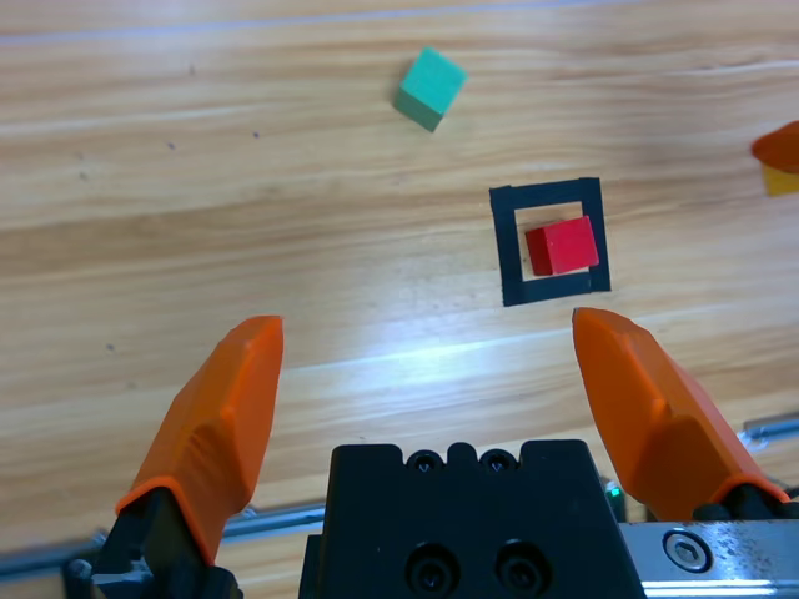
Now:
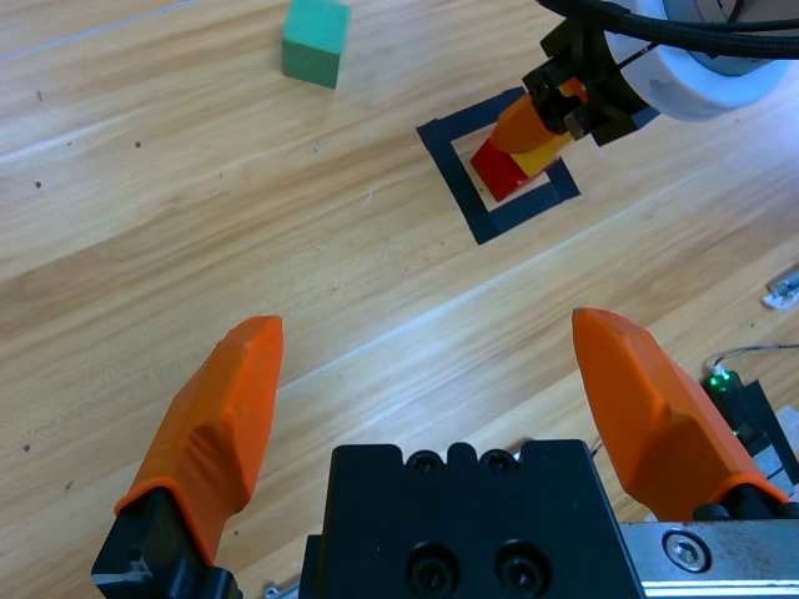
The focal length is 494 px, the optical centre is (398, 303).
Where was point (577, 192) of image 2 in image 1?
[608, 288]
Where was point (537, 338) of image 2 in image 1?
[521, 399]
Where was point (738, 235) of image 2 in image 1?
[739, 371]
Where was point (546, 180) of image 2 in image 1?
[585, 269]
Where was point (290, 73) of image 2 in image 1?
[399, 108]
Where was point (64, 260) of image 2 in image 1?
[173, 213]
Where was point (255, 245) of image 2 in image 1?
[321, 248]
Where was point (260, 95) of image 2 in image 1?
[367, 120]
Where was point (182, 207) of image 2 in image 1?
[275, 199]
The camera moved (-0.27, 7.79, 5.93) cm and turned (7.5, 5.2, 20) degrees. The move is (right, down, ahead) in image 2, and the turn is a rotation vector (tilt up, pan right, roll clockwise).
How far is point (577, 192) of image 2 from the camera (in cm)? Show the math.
In image 1: (608, 288)
Lens distortion: small
With the camera's turn undone = (608, 288) rotated by (-7.5, -5.2, -20) degrees = (551, 290)
Disparity in y = 290 - 192 = 98 px
Pixels from centre = 290 - 303 = -13 px
Depth = (focal length * move down - pixels from centre * move ahead) / disparity = (494 * 7.79 - (-13) * 5.93) / 98 = (3848.26 - (-77.09)) / 98 = 3925.35 / 98 = 40.1 cm
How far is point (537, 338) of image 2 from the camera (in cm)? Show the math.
In image 1: (521, 399)
Lens distortion: small
With the camera's turn undone = (521, 399) rotated by (-7.5, -5.2, -20) degrees = (515, 423)
Disparity in y = 423 - 338 = 85 px
Pixels from centre = 423 - 303 = 120 px
Depth = (focal length * move down - pixels from centre * move ahead) / disparity = (494 * 7.79 - 120 * 5.93) / 85 = (3848.26 - 711.6) / 85 = 3136.66 / 85 = 36.9 cm
